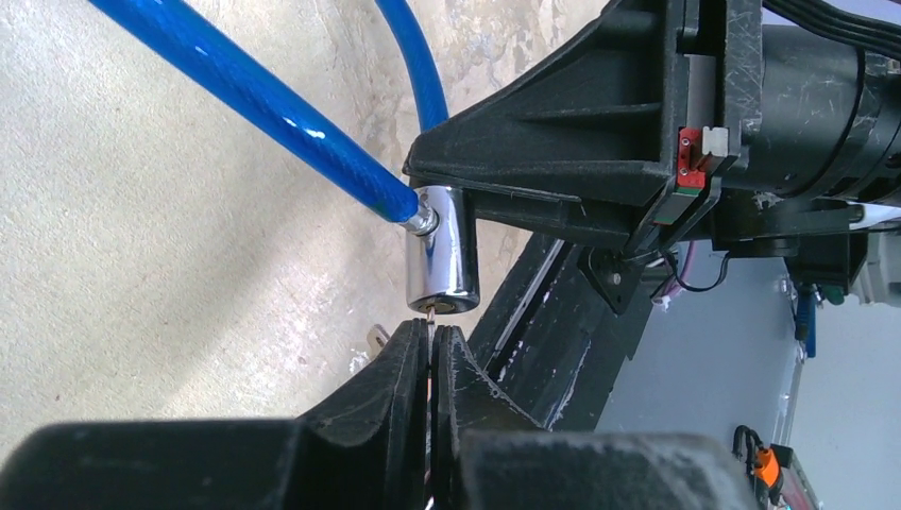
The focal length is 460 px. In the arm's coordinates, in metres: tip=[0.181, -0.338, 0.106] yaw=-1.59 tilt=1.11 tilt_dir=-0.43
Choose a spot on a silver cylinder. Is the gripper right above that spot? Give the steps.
Silver cylinder: at (442, 254)
Going straight down, the gripper lands at: (315, 327)
Error right in the picture ≈ -0.001 m
Error up in the picture ≈ 0.025 m
Picture right, in the arm's axes = (cos(yaw), sin(yaw)) = (cos(-1.59), sin(-1.59)) = (-0.019, -1.000)
Picture up, in the arm's axes = (-sin(yaw), cos(yaw)) = (1.000, -0.019)
Move = error right * picture right + error up * picture up = -0.001 * (-0.019, -1.000) + 0.025 * (1.000, -0.019) = (0.025, 0.001) m
Target = tip + move = (0.181, -0.338) + (0.025, 0.001) = (0.206, -0.337) m
Distance to move = sqrt(0.025^2 + 0.001^2) = 0.025 m
Lined up (within 0.02 m)? 0.025 >= 0.02, so no
